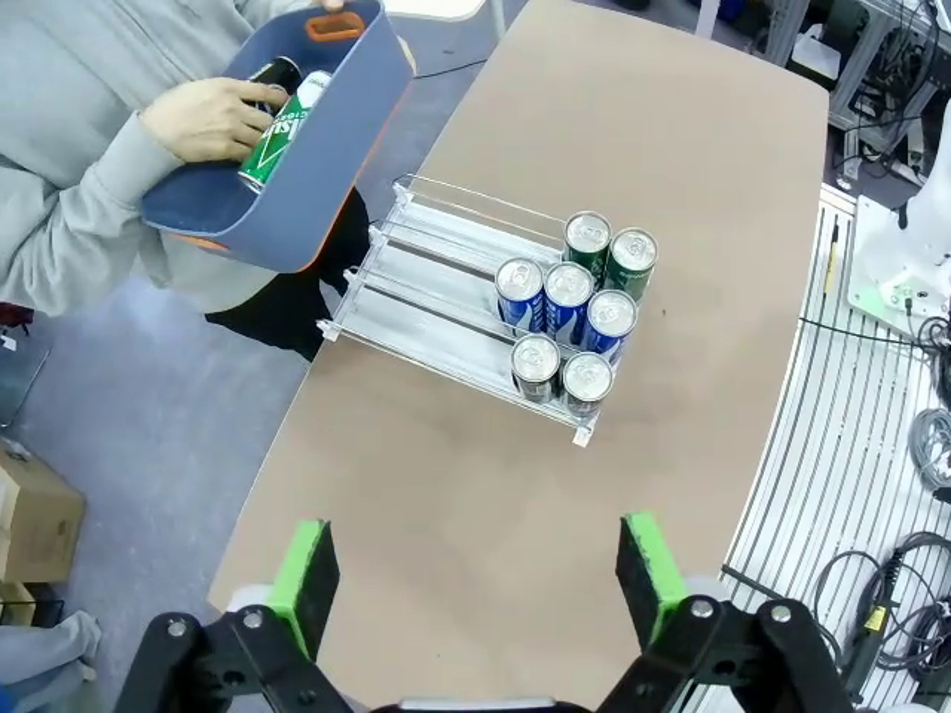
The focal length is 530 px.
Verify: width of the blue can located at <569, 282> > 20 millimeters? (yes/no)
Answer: Yes
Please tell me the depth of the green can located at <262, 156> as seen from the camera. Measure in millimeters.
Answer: ~475 millimeters
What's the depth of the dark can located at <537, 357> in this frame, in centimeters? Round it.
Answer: ~55 centimeters
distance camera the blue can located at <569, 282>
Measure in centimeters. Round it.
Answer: ~55 centimeters
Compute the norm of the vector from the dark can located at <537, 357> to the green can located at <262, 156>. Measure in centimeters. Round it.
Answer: ~35 centimeters
